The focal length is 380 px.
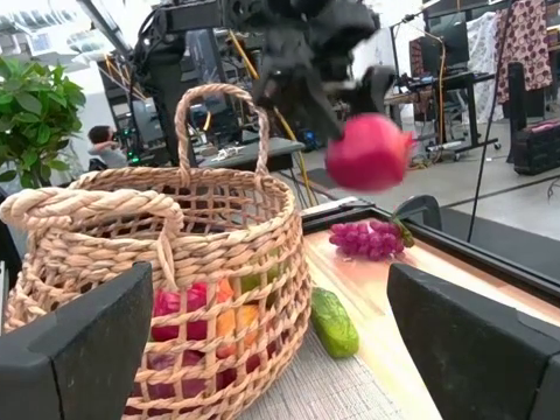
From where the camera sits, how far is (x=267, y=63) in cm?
38.4

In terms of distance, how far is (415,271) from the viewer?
3.99 inches

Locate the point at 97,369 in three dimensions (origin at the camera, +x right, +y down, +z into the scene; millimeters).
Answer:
(-35, 31, 69)

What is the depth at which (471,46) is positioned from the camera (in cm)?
442.4

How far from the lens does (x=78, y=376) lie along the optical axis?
0.205ft

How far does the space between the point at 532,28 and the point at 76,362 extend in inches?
221.96

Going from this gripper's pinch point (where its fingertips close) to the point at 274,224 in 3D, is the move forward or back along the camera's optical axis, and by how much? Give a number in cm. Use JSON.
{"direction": "forward", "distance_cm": 18.0}

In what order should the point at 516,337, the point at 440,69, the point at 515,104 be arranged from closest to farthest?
the point at 516,337
the point at 515,104
the point at 440,69

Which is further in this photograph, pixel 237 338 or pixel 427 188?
pixel 427 188

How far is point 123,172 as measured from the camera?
442 mm

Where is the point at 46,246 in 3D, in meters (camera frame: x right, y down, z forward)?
(-0.157, 0.025, 0.237)

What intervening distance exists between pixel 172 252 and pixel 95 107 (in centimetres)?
469.1

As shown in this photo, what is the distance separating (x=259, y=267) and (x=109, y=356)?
0.20 meters

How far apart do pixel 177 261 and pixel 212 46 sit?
96.9 cm

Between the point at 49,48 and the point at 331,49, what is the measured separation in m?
4.77

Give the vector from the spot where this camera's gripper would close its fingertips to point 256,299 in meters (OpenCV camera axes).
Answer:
(-0.018, 0.046, 0.165)

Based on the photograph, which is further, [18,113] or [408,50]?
[408,50]

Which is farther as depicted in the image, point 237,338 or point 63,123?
point 63,123

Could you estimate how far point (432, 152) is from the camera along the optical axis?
4.83 metres

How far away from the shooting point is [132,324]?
0.09 metres

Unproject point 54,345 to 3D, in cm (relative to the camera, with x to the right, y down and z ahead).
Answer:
(-3.7, 2.2, 5.7)

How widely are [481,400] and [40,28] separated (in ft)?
16.84

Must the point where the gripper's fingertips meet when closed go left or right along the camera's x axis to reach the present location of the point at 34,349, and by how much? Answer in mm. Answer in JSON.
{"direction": "left", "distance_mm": 38}

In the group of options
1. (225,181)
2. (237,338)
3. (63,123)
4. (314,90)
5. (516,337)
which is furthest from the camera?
(63,123)

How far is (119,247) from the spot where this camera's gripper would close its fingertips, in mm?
165

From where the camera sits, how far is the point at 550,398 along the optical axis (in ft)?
0.20

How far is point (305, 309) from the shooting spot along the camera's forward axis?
0.34m
